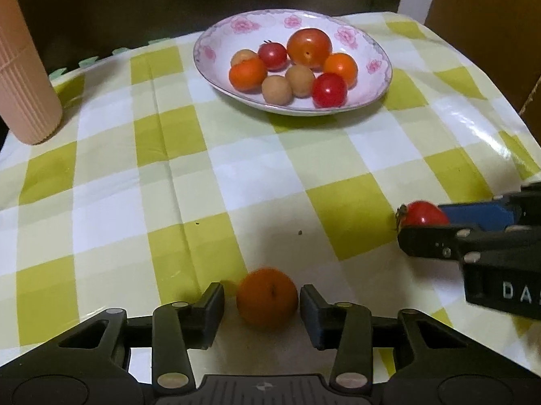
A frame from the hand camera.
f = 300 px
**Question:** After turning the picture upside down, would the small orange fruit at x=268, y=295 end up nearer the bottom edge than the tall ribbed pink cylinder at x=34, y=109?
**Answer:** no

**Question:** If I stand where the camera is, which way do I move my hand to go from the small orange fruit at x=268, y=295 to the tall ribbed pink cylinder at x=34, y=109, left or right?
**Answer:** left

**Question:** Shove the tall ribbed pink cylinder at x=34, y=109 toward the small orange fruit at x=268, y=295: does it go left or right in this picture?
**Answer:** right

